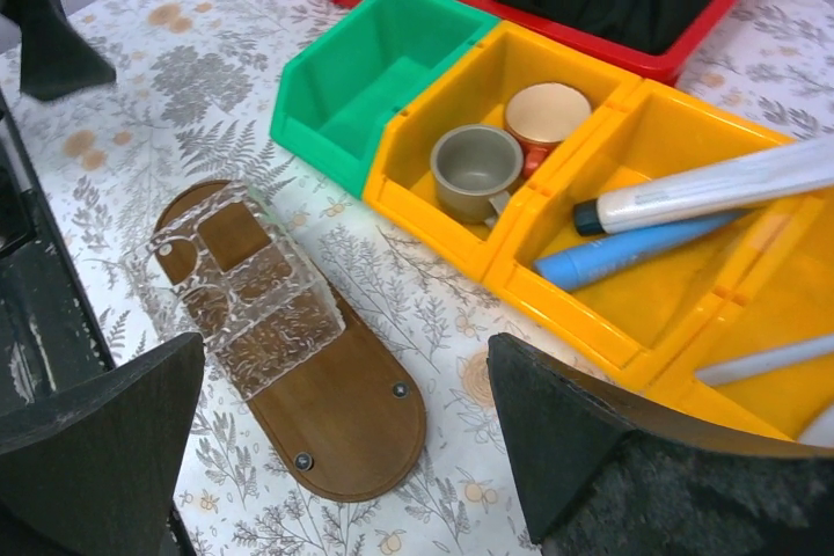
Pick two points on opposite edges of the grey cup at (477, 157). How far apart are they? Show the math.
True size ≈ 7.4 cm
Endpoints: (445, 211), (496, 128)
Apparent size = √((496 - 445)² + (211 - 128)²) = 97 px
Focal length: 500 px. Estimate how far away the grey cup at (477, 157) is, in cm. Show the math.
Distance = focal length × true size / apparent size = 500 × 7.4 / 97 = 38.1 cm
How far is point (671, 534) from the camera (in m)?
0.065
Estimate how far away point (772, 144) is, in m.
0.308
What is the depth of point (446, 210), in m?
0.393
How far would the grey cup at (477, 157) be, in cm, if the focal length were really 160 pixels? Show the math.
Distance = focal length × true size / apparent size = 160 × 7.4 / 97 = 12.2 cm
